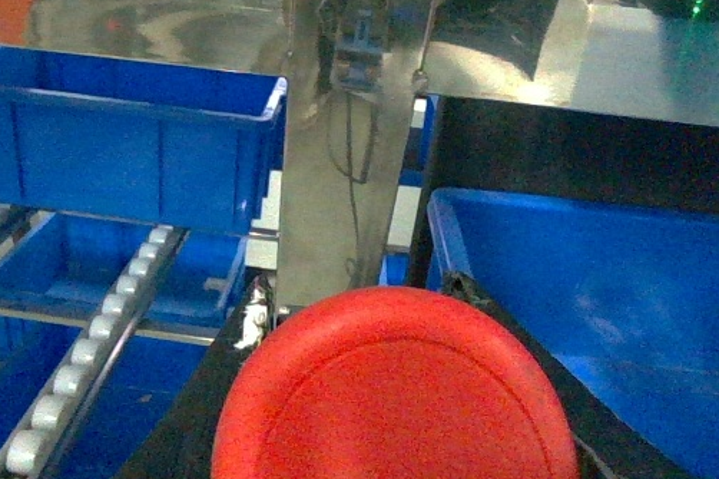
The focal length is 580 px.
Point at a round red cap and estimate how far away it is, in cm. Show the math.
Location: (394, 395)
Edge pixels: (229, 390), (555, 390)
Apparent size = 555 − 229 = 326 px
Physical size ≈ 3.5 cm
Distance from the camera = focal length × physical size ÷ apparent size = 580 × 3.5 ÷ 326 = 6.2 cm
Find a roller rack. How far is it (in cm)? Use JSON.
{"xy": [96, 344], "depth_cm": 54.1}
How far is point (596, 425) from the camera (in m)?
0.062
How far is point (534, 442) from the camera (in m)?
0.062
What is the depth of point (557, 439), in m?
0.060
